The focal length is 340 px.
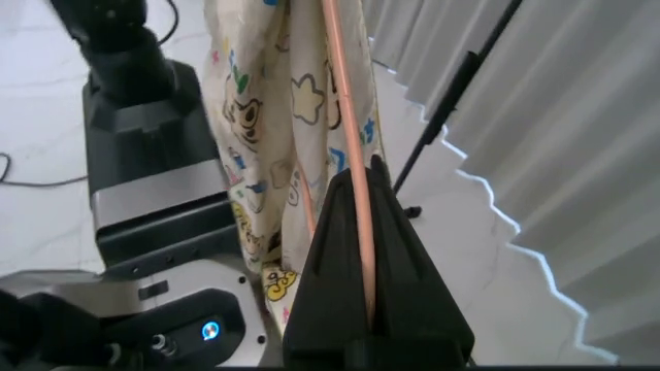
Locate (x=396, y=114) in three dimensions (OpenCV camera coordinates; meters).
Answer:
(0.376, -0.381, 1.804)

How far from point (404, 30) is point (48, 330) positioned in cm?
201.3

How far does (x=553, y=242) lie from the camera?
1.31m

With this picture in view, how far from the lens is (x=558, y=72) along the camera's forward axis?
3.897 feet

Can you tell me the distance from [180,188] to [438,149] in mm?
1538

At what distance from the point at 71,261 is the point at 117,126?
32.05 inches

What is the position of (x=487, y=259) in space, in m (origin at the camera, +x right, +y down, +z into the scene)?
(0.652, 0.301, 1.347)

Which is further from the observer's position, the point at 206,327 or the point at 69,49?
the point at 69,49

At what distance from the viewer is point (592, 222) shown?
116.4 centimetres

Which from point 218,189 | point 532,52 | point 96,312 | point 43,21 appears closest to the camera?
point 96,312

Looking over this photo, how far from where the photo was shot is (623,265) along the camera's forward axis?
1080mm

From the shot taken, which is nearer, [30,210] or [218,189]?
[218,189]

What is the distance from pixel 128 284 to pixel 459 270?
4.013 feet

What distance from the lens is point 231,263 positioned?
0.35 metres

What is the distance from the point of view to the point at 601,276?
114.6cm

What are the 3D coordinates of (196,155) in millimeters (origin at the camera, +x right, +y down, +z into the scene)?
(-158, -37, 403)

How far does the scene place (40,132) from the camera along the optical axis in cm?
123.9

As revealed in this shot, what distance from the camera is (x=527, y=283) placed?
1309mm

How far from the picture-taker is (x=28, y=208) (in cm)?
106.1

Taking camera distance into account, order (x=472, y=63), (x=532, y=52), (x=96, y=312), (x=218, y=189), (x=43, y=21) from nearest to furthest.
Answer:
(x=96, y=312) < (x=218, y=189) < (x=472, y=63) < (x=532, y=52) < (x=43, y=21)

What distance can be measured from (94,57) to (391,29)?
1.85 m

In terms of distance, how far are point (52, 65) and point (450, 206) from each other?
1875mm
